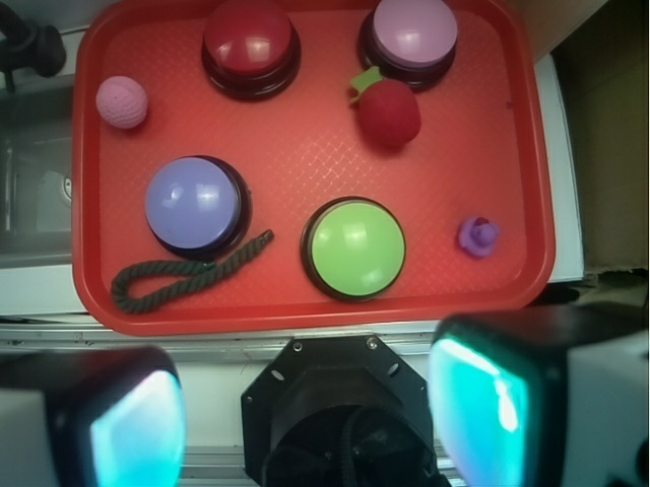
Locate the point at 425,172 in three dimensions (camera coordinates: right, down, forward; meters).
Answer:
(0.102, -0.066, 0.291)

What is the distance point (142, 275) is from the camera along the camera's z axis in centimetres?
27.5

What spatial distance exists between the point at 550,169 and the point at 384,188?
0.161 meters

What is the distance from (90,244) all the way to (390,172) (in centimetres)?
26.3

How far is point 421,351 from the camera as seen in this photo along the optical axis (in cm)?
28.4

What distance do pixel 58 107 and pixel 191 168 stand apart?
163mm

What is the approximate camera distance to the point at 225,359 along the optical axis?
282 mm

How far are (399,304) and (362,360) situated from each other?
56 mm

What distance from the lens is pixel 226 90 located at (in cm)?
28.5

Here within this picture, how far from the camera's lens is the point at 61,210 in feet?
0.936

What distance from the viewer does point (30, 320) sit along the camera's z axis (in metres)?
0.278

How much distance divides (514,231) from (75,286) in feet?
1.248

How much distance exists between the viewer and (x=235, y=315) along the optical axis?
0.276 meters

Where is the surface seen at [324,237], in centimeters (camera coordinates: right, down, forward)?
(1.2, -0.8, 25.7)

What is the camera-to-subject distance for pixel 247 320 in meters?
0.273

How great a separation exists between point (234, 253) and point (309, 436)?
0.490ft

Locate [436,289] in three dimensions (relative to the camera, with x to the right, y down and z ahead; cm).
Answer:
(11.0, 3.6, 28.8)

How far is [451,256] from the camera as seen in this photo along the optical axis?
28.9cm
